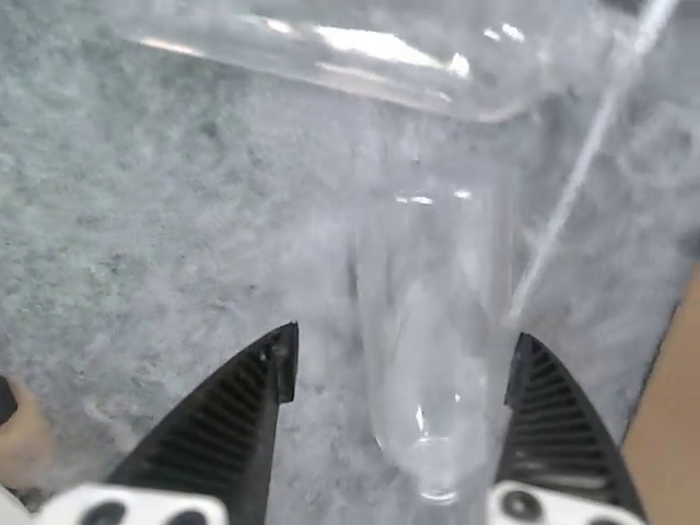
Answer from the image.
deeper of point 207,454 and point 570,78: point 570,78
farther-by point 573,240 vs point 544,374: 4.3 centimetres
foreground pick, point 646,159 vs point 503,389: point 646,159
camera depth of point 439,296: 16.2 centimetres
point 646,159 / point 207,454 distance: 14.4 centimetres
